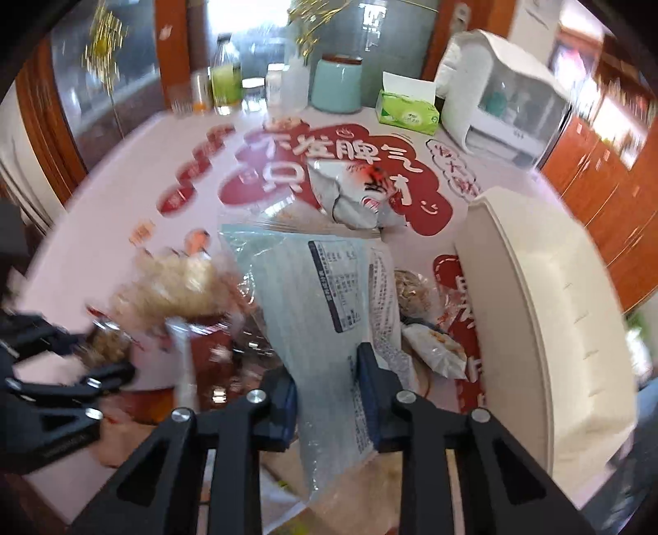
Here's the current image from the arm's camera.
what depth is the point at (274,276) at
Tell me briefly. The point at (274,276) is at a depth of 9.5 centimetres.
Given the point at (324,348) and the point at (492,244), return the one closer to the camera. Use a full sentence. Comparing the point at (324,348) and the point at (492,244), the smaller distance from the camera belongs to the point at (324,348).
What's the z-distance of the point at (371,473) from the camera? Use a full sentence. The z-distance from the camera to the point at (371,473) is 13.9 centimetres.
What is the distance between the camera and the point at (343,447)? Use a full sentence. Measured from the camera, the point at (343,447) is 10.5 centimetres away.
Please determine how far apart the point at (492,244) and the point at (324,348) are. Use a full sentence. Between the point at (492,244) and the point at (324,348), the distance is 19.1 centimetres.
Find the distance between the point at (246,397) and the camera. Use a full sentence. The point at (246,397) has a depth from the camera of 7.6 centimetres.
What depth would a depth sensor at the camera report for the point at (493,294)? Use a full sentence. The z-distance from the camera to the point at (493,294) is 19.6 centimetres.
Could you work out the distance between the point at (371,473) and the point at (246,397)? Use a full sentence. The distance of the point at (371,473) from the point at (246,397) is about 12.7 centimetres.
